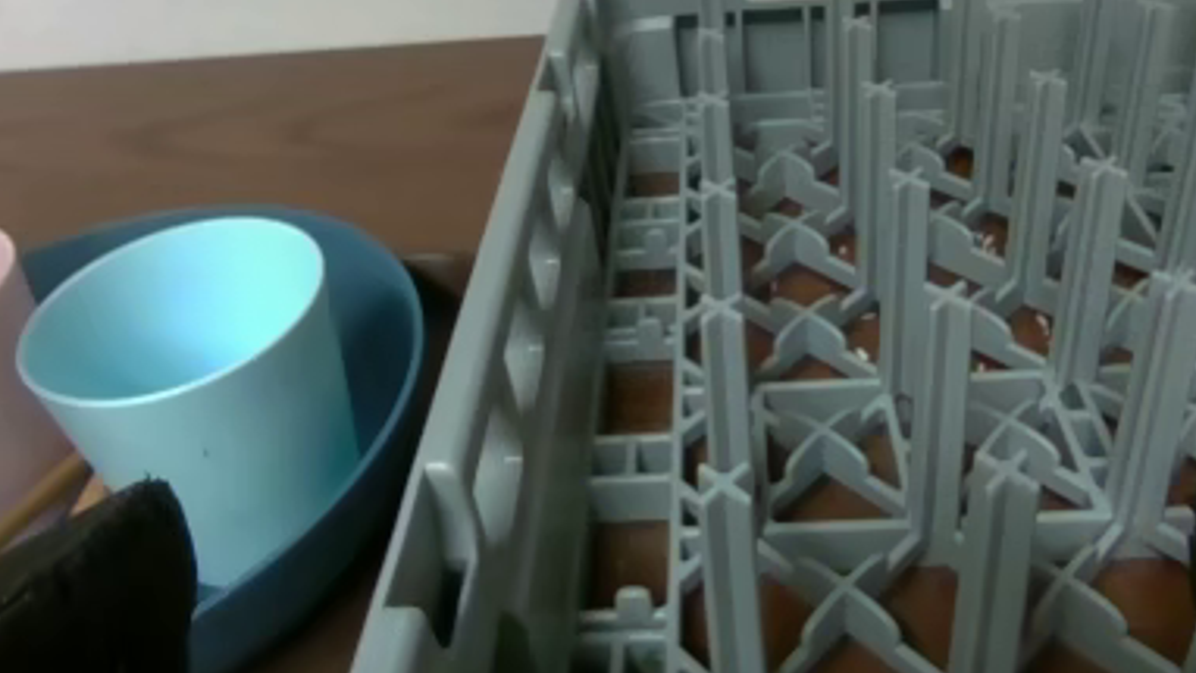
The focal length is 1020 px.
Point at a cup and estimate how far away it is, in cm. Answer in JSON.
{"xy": [139, 367], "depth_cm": 28.9}
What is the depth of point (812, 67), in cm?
47.5
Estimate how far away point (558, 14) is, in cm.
37.6
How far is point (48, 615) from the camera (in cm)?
7.5
